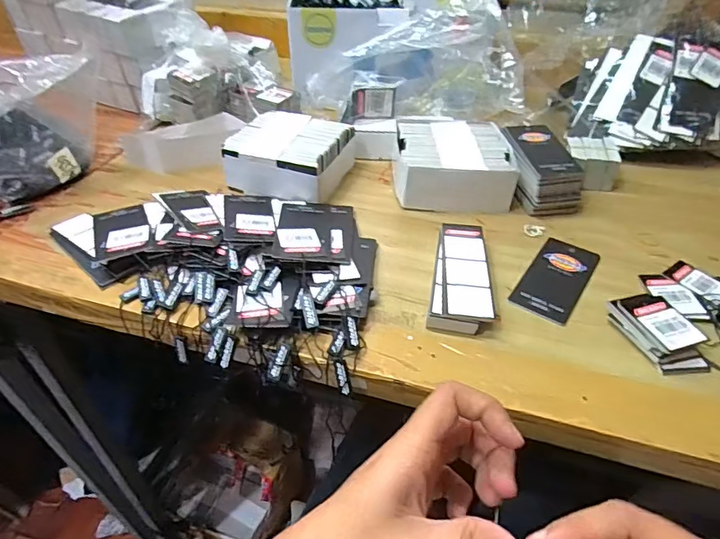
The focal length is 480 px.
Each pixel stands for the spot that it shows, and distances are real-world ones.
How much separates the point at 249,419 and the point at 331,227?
83.4 centimetres

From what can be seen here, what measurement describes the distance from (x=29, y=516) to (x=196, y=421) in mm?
601

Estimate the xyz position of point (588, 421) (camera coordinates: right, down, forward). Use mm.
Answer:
(152, 101, 318)

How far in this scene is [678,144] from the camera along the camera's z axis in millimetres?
552

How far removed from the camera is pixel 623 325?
1.228 ft

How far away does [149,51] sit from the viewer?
62.8 cm

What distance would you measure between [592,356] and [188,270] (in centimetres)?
33.5

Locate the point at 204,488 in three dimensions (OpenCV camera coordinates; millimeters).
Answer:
(-344, 487, 1057)

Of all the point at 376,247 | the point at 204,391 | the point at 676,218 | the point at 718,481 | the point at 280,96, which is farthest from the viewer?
the point at 204,391

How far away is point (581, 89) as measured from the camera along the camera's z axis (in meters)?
0.603

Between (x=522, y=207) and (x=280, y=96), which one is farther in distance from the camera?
(x=280, y=96)

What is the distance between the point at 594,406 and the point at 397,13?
0.520 m

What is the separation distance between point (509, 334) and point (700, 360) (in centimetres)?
13.8

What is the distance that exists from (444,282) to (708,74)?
43.7 centimetres

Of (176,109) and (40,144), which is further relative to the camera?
(176,109)

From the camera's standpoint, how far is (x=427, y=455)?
204 millimetres

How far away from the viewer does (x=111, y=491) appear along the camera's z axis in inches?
27.58

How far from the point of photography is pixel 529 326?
0.386 m

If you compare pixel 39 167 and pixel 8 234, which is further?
pixel 39 167

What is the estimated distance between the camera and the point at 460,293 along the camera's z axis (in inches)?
15.06

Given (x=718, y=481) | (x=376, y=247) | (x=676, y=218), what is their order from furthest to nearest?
(x=676, y=218)
(x=376, y=247)
(x=718, y=481)

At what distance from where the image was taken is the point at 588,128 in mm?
587

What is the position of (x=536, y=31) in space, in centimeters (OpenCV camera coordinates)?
(23.2, -31.3, 62.6)
